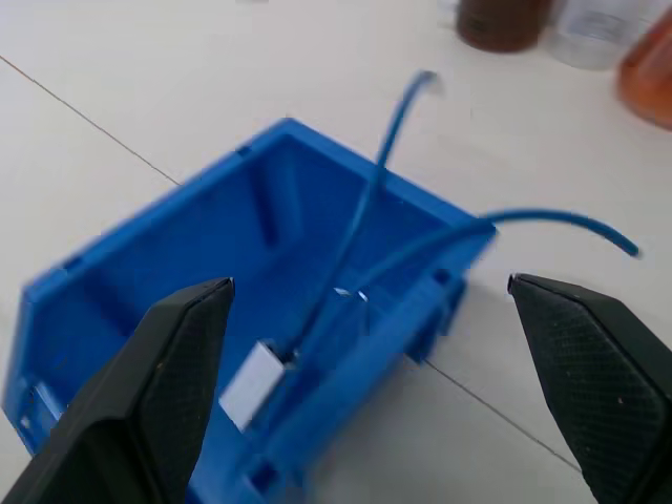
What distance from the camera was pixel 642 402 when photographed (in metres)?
0.06

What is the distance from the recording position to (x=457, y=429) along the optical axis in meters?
0.20

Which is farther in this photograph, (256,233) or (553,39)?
(553,39)

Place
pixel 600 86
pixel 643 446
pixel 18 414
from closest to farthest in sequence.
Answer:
pixel 643 446 < pixel 18 414 < pixel 600 86

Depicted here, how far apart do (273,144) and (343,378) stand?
0.12m

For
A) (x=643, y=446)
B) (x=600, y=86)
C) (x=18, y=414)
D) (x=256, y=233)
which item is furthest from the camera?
(x=600, y=86)

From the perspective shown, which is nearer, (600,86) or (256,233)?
(256,233)

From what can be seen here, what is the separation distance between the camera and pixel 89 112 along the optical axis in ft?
1.27

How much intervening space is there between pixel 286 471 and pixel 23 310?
0.393ft

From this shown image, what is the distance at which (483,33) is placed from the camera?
1.238ft

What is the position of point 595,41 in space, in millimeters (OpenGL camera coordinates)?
(229, 184, -354)

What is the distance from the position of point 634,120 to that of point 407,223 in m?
0.28

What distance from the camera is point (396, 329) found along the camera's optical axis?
147 millimetres

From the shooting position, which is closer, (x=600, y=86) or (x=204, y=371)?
(x=204, y=371)

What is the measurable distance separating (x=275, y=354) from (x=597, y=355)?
0.464 ft

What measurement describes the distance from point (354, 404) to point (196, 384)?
0.07 meters

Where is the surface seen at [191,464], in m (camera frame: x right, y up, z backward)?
(-0.025, -0.037, -0.073)

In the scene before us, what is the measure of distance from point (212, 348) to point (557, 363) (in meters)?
0.07

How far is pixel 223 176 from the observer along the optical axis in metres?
0.20

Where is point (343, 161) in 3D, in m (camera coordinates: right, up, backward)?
(0.006, 0.044, -0.196)

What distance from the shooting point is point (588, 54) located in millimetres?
363

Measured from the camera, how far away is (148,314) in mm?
77

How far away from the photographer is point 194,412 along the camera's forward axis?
0.247ft
